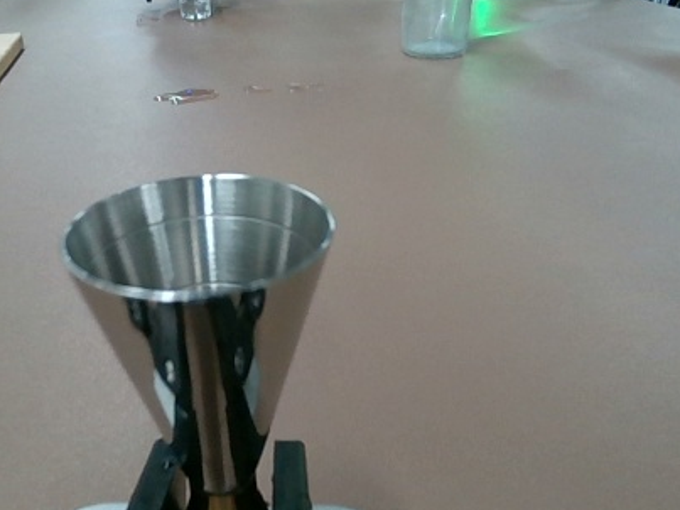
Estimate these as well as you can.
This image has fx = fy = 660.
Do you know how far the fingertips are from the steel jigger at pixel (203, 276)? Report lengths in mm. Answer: Approx. 63 millimeters.
